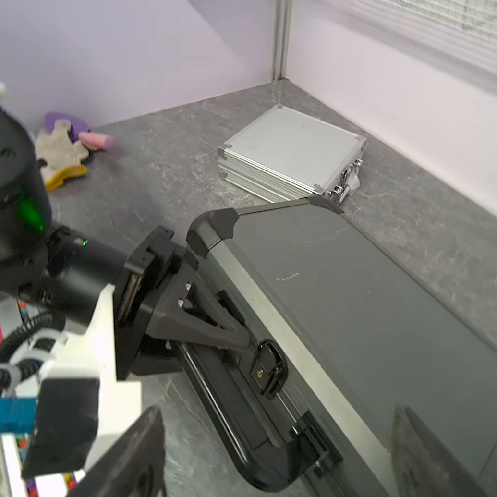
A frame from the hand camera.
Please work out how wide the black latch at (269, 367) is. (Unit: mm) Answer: 28
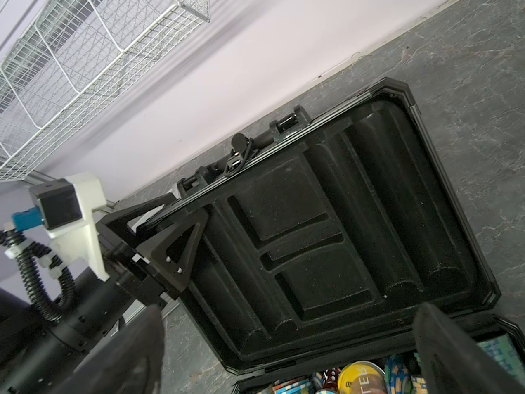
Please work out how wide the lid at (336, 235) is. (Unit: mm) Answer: 269
